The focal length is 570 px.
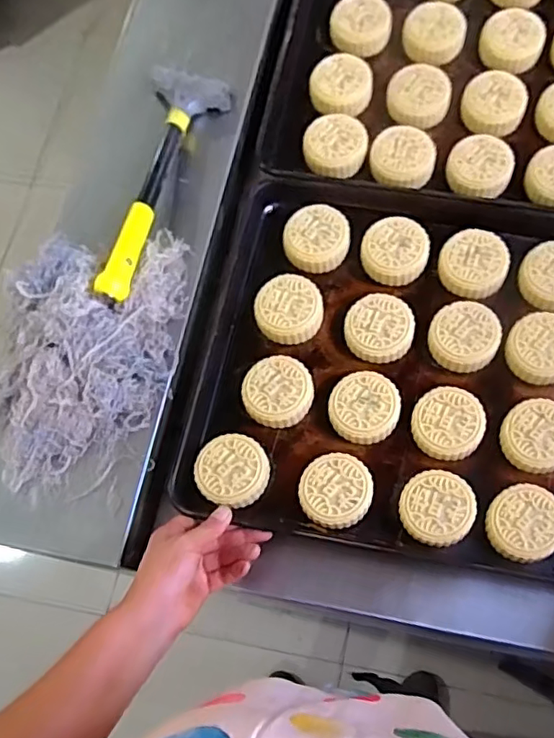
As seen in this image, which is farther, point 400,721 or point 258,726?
point 400,721

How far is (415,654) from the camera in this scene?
48.56 inches

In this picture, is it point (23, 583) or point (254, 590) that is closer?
point (254, 590)

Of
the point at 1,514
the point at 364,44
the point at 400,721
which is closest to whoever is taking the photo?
the point at 400,721

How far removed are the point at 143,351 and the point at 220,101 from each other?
0.322 meters

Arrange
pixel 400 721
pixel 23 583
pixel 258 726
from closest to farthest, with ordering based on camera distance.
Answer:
pixel 258 726, pixel 400 721, pixel 23 583

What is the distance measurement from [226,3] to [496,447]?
63.2 cm

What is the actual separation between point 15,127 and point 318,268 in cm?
183.6

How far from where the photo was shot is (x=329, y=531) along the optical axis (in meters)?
0.536

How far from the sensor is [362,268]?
0.682 m

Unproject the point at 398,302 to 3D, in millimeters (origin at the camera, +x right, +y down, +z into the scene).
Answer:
(131, -62, 626)

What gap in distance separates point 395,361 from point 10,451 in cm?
39.9

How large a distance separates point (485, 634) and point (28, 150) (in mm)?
2124

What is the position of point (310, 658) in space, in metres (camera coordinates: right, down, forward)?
(0.079, 0.714, 1.282)

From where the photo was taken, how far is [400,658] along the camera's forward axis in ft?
4.053

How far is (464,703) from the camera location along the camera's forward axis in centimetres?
113.6

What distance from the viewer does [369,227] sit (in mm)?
677

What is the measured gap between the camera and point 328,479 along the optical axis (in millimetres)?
543

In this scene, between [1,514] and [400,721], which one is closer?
[400,721]

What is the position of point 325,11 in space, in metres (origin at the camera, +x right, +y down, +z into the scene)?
(0.071, -0.427, 0.835)

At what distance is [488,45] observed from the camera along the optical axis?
2.506ft

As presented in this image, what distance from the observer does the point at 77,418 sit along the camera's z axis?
0.590 meters

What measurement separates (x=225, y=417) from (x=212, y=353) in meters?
0.068
